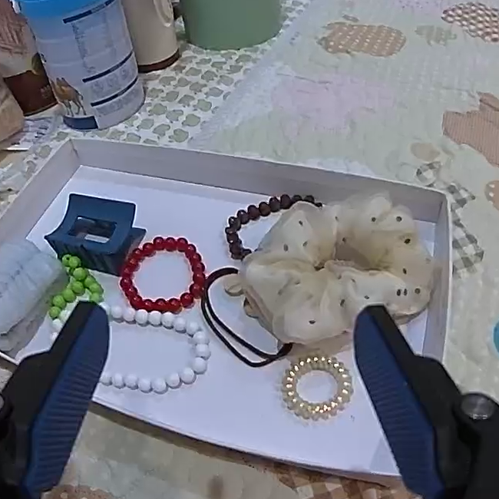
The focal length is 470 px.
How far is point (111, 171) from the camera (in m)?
0.434
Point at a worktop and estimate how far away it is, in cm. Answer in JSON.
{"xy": [401, 94], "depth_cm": 46.7}
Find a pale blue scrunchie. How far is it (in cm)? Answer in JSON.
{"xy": [14, 291], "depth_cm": 30.4}
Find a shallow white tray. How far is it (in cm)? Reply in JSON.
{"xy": [64, 168], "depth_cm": 42.6}
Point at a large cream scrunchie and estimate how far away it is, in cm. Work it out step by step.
Position in the image: (341, 264)
Opposite edges: (230, 295), (421, 242)
Span in the image = sqrt((421 - 230)^2 + (295 - 242)^2) = 198 px
True span ≈ 13.6 cm
Depth = focal length * true span / span in the image = 470 * 13.6 / 198 = 32.3 cm
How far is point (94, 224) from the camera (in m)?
0.367
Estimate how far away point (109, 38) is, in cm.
43.9
